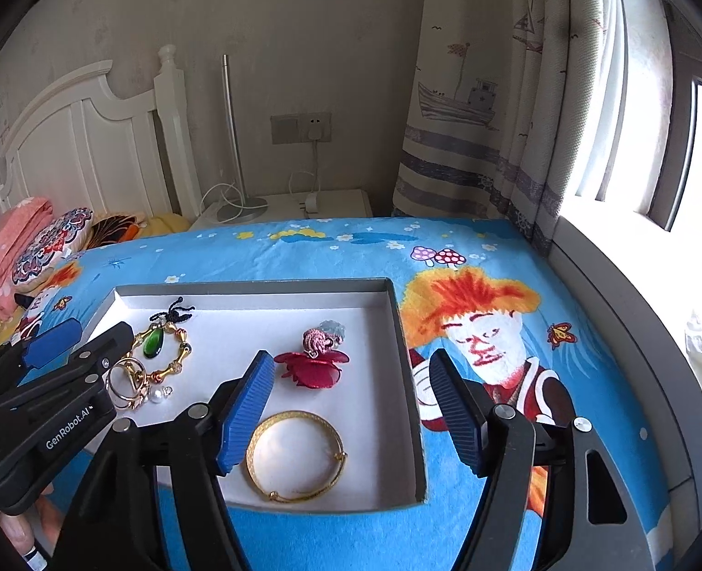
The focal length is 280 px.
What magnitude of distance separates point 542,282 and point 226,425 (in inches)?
13.07

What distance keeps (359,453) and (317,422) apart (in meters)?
0.034

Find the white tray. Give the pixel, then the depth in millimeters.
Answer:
(373, 380), 189 millimeters

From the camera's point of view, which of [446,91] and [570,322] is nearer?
[570,322]

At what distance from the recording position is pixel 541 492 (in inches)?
4.46

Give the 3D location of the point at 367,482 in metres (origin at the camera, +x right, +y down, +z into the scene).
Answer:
(0.009, 0.113, 0.134)

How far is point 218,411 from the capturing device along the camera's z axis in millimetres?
72

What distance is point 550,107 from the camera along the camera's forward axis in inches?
8.75

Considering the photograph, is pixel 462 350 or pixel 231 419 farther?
pixel 462 350

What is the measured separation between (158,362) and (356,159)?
0.761 metres

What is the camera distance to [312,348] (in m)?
0.170

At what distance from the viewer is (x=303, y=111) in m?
0.687

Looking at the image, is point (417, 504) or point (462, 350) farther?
point (462, 350)

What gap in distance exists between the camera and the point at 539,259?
1.015 feet

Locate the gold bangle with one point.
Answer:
(295, 457)

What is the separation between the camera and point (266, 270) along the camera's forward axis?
29.2 centimetres

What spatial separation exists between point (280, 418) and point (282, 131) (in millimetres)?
787

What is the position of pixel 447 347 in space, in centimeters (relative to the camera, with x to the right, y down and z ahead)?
(7.6, 4.9, 21.2)

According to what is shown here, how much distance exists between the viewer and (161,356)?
19.9 cm
